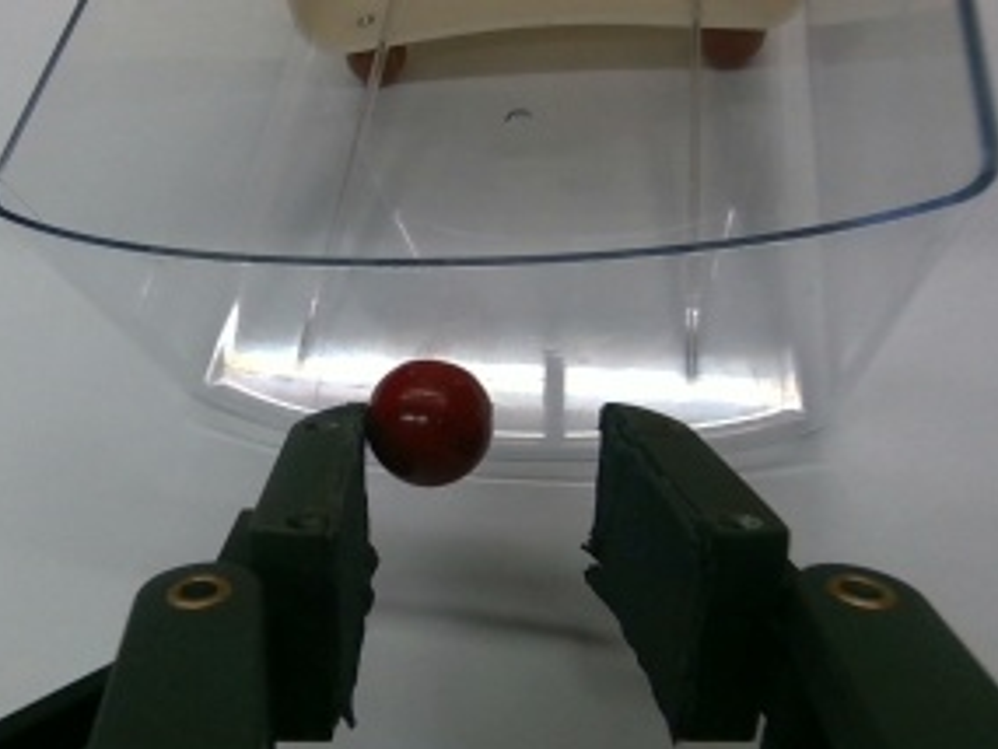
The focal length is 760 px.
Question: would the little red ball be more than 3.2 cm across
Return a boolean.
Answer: False

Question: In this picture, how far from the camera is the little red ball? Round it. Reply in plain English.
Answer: The camera is 9 cm from the little red ball.

